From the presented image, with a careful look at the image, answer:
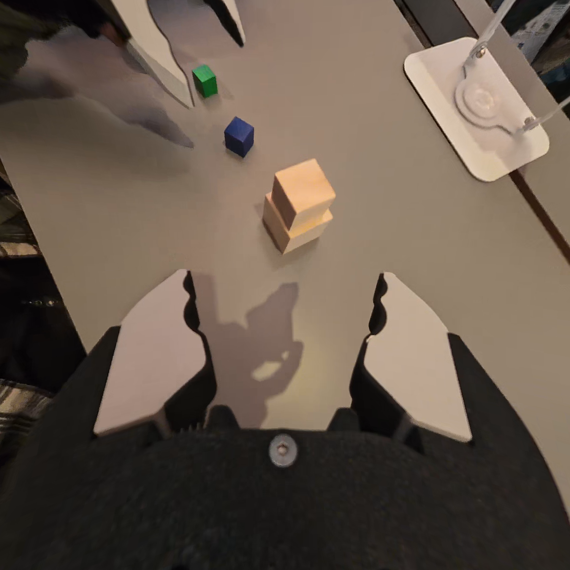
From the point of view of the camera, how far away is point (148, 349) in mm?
75

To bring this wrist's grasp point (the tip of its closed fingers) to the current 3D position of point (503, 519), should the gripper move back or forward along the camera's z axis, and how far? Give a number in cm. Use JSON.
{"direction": "back", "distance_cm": 10.0}

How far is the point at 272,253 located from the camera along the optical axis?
277mm

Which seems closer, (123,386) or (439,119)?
(123,386)

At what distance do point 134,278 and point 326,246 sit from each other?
0.707 feet

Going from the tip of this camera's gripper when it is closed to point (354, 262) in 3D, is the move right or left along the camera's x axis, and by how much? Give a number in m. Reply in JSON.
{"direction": "right", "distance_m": 0.084}

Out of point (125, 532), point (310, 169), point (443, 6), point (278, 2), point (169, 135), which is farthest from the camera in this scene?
point (443, 6)

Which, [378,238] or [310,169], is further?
[378,238]

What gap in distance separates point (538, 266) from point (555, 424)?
19.8cm

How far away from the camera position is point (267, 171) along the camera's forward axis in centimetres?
29.5

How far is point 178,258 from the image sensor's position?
260mm

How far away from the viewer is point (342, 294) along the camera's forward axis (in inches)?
11.04

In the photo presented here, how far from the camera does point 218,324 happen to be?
254 millimetres

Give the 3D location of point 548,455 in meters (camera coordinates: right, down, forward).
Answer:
(0.308, 0.199, 0.279)

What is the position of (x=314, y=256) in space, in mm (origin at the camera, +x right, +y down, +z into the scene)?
(35, -34, 284)

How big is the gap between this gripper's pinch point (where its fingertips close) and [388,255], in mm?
204

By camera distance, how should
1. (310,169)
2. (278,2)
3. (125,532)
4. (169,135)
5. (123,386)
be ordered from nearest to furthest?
1. (125,532)
2. (123,386)
3. (310,169)
4. (169,135)
5. (278,2)

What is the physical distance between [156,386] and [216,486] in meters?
0.032

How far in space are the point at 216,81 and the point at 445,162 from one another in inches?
12.75

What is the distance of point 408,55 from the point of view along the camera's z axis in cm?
36.5

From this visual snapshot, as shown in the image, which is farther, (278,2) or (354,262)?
(278,2)

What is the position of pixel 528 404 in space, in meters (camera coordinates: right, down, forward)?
(0.294, 0.144, 0.288)

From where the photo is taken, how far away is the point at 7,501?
0.045 m

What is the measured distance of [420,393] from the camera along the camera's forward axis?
0.212 ft

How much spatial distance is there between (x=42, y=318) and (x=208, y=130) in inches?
11.46

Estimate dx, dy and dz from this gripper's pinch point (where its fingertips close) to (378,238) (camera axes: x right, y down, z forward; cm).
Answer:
(11.7, -5.0, 15.7)

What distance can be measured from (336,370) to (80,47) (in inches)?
19.10
